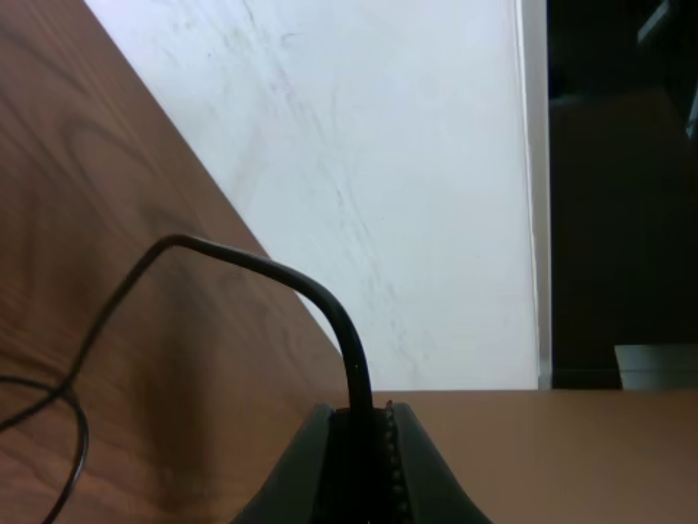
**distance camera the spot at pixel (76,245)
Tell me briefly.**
It's 39.1 centimetres away.

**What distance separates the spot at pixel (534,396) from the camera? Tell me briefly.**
93.7 centimetres or so.

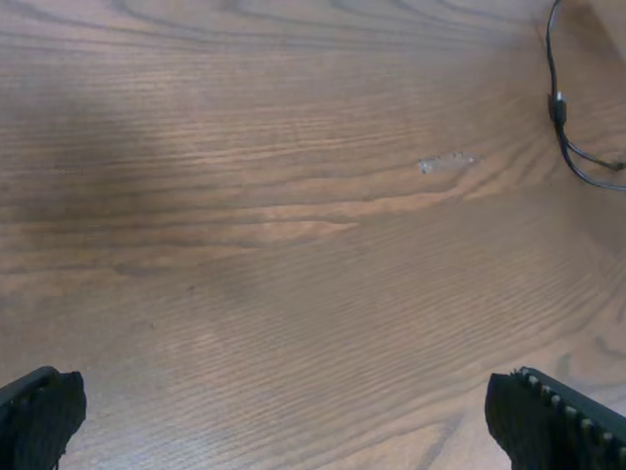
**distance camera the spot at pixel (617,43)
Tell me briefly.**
It's 78.6 centimetres away.

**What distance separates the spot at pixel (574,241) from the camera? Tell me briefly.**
53.6 centimetres or so.

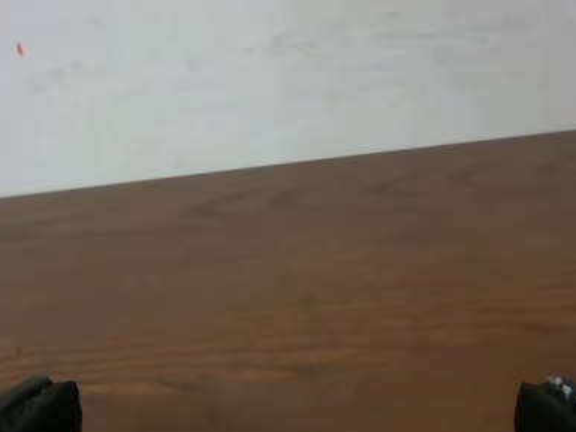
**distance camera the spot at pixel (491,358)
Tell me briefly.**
It's 31.7 centimetres away.

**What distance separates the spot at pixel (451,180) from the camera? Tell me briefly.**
54.9 centimetres or so.

